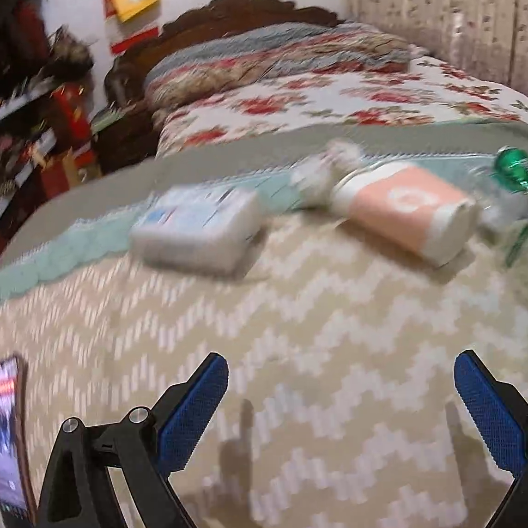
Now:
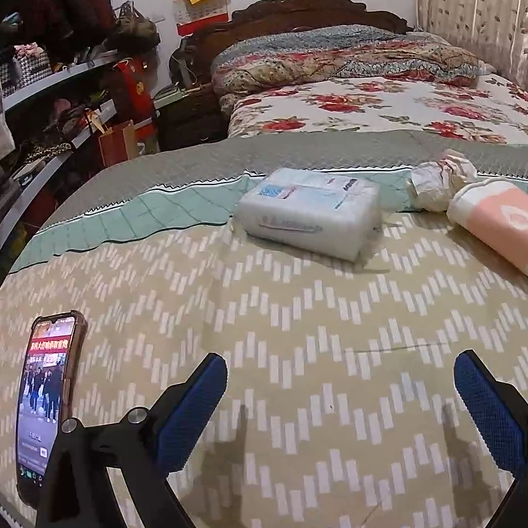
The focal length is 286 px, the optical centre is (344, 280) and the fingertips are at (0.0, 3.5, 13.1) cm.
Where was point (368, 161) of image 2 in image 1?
[267, 164]
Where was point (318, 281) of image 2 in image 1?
[200, 298]
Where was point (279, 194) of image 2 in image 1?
[161, 218]
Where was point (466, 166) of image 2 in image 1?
[352, 153]
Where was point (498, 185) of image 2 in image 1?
[390, 167]
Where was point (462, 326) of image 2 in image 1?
[345, 327]
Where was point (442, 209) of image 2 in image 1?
[327, 203]
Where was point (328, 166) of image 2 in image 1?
[222, 177]
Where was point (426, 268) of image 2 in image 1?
[308, 269]
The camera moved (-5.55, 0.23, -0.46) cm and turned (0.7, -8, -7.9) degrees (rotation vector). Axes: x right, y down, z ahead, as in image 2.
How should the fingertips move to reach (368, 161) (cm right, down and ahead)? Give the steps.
Match in image 1: (267, 164)
Lens distortion: too large to triangulate
Depth by eye ~ 32.3 cm
Right of the camera ~ 3.0 cm
Down from the camera ~ -14.4 cm
Offset = (right, down, depth) - fingertips = (3.0, -14.4, 32.3) - (0.0, 3.5, 13.1) = (3.0, -17.9, 19.2) cm
Is that point where the fingertips would close? no
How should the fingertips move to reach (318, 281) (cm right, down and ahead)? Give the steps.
Match in image 1: (200, 298)
Lens distortion: too large to triangulate
Depth by eye ~ 19.3 cm
Right of the camera = (x - centre x) * depth / focal length = (318 - 344) * 19.3 / 286 = -1.8 cm
Down from the camera = (y - centre y) * depth / focal length = (281 - 280) * 19.3 / 286 = 0.1 cm
Offset = (right, down, depth) - fingertips = (-1.8, 0.1, 19.3) - (0.0, 3.5, 13.1) = (-1.8, -3.4, 6.2) cm
Is that point where the fingertips would close? no
